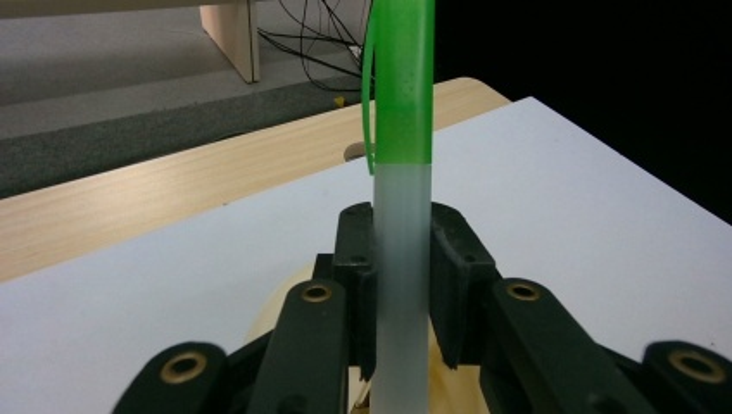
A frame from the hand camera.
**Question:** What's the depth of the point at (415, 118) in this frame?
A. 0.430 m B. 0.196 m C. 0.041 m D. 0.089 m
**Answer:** D.

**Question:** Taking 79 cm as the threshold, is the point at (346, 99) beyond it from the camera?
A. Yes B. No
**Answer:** A.

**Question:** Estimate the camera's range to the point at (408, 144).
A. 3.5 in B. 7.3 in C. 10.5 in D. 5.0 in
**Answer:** A.

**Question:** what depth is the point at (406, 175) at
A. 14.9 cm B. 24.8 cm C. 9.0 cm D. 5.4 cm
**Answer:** C.

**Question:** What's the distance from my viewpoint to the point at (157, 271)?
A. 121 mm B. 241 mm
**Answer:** B.

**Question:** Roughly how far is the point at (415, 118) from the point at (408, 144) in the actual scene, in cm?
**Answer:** 0.6 cm

